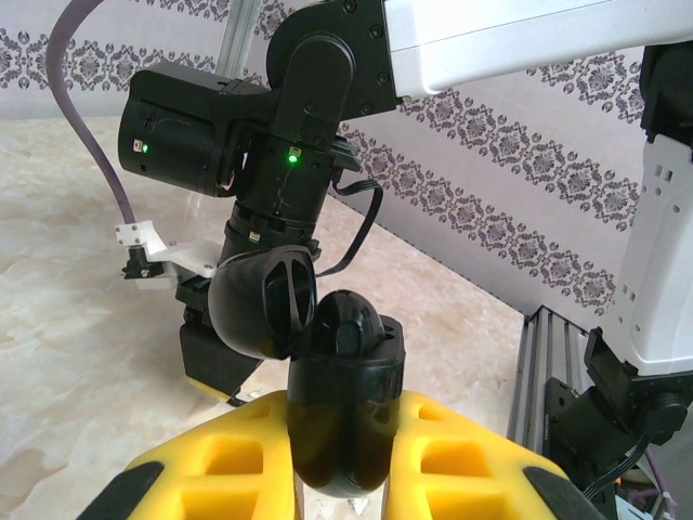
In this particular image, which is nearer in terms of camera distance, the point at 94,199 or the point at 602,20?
the point at 602,20

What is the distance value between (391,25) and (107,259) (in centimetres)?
34.0

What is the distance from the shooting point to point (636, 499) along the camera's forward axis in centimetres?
43.3

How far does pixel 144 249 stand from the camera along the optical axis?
299 millimetres

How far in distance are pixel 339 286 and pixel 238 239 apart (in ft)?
0.897

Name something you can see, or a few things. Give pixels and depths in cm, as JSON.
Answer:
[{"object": "black charging case", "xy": [344, 417], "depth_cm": 6.9}]

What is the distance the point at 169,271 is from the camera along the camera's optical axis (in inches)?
11.93

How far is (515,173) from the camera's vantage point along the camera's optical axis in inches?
26.88

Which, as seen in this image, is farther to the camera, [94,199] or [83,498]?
[94,199]

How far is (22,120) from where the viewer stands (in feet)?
1.814

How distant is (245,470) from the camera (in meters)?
0.070

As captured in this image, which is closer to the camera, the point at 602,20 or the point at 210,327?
the point at 602,20

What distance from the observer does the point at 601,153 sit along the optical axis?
0.623m

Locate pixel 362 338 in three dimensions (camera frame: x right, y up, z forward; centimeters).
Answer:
(0.4, -1.3, 7.2)

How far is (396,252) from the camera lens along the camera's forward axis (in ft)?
2.215

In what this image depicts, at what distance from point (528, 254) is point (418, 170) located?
9.25 inches

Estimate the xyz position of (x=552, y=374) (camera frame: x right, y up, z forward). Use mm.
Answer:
(285, -148, 565)

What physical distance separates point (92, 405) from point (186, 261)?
0.119 metres
